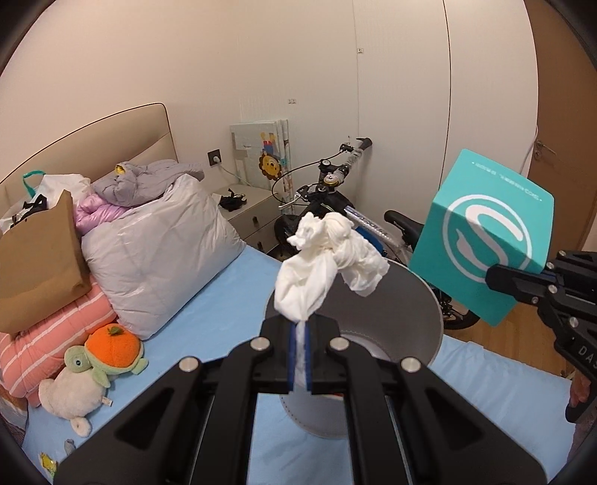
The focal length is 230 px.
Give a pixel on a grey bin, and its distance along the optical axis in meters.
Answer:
(396,317), 0.356 meters

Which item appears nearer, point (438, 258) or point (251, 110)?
point (438, 258)

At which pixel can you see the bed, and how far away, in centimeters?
(209, 321), 57.4 centimeters

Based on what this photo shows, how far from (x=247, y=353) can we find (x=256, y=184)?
4.702ft

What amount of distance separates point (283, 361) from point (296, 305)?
28mm

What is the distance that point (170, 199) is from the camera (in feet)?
1.88

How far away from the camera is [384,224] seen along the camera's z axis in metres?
1.10

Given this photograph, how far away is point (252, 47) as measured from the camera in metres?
0.96

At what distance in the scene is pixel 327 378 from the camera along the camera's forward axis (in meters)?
0.07

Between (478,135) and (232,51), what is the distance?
1419mm

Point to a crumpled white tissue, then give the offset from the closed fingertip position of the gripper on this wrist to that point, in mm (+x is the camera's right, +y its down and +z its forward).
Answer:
(328,257), offset (15, -27, -10)

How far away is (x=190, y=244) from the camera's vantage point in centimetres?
60.2

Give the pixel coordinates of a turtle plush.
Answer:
[97, 362]

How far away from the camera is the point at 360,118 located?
88.4 centimetres

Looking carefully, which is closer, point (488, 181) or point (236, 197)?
point (488, 181)

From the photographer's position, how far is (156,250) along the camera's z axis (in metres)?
0.52

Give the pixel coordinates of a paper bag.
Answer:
[37,260]

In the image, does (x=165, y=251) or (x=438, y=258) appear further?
(x=165, y=251)

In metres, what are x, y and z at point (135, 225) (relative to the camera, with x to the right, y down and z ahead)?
(-0.426, -0.045, 0.481)

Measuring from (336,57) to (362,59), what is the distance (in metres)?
0.13

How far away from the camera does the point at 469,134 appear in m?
0.64

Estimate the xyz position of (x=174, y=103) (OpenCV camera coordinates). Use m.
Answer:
(-0.661, -0.729, 0.910)
